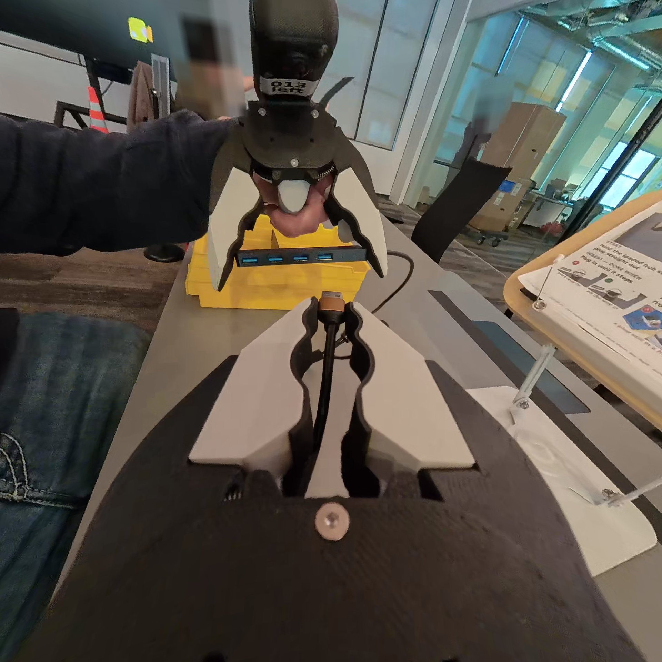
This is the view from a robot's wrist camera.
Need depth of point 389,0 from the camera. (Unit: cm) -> 372.0 centimetres.
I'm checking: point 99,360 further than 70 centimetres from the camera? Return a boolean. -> False
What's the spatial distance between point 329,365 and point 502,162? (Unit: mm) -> I'd say 5161 millimetres.
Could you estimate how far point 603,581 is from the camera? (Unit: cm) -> Around 27.0 centimetres.
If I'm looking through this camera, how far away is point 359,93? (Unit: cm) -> Roughly 425.9 centimetres.
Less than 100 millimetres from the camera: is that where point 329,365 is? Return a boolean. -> False
